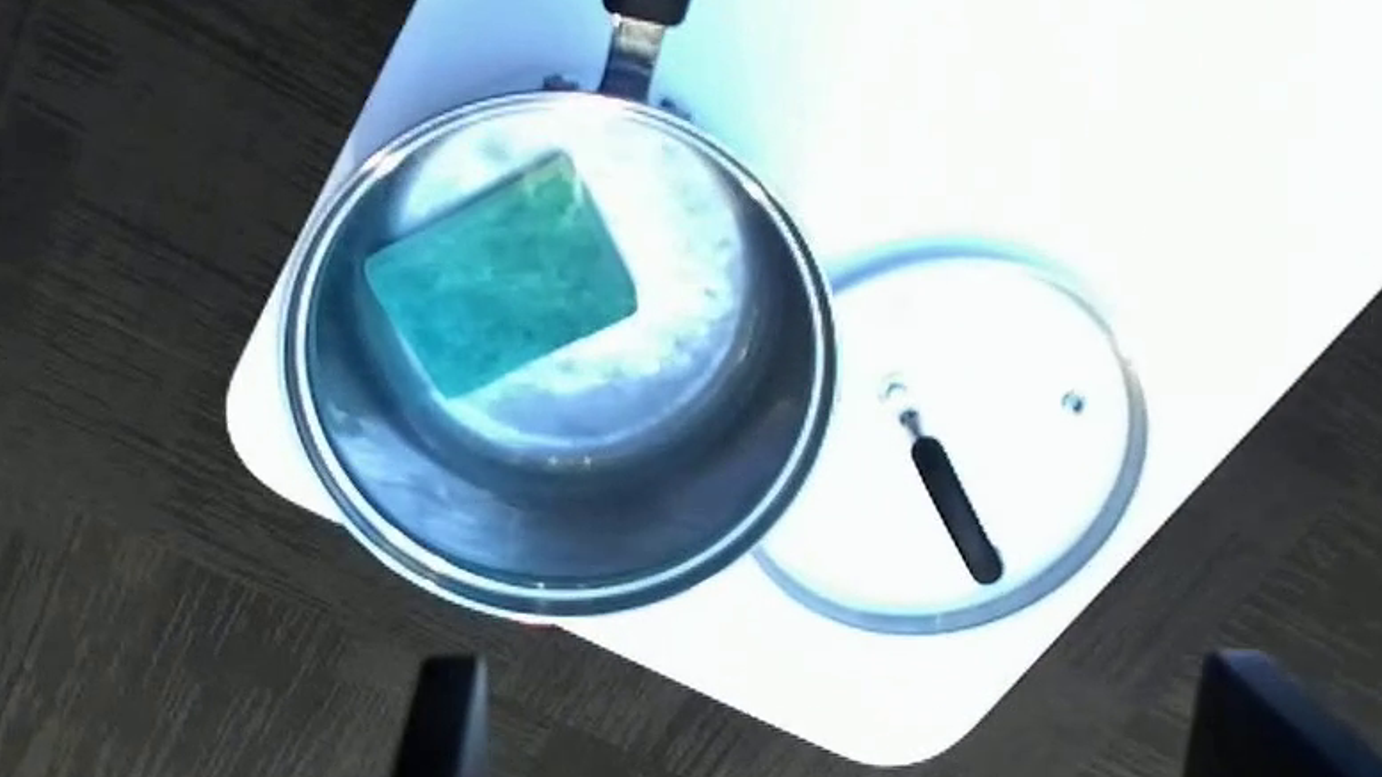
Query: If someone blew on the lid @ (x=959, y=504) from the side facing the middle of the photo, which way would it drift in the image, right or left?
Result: Right.
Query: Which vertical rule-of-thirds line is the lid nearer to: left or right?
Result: Right.
